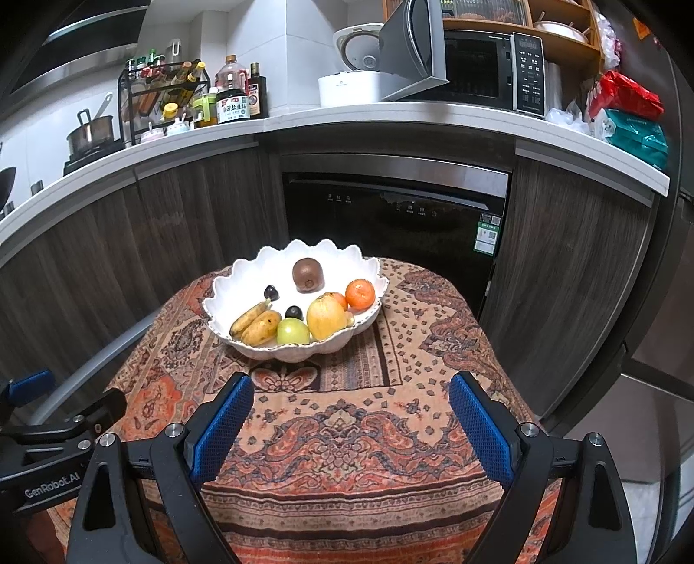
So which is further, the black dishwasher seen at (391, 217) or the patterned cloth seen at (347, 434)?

The black dishwasher

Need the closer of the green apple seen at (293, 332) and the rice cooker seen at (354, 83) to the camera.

The green apple

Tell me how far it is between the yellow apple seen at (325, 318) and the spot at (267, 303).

143 mm

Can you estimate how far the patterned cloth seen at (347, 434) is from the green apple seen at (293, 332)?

147 mm

